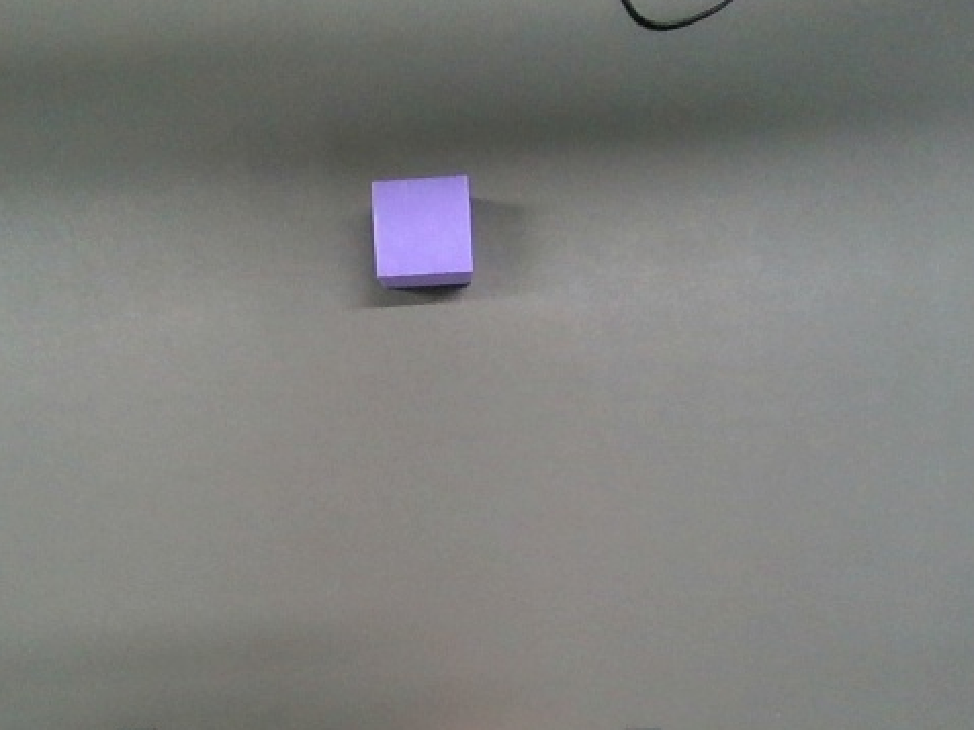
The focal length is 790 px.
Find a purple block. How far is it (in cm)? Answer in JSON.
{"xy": [420, 215], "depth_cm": 50.3}
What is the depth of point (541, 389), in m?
0.568
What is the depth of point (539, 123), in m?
0.549
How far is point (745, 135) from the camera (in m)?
0.545
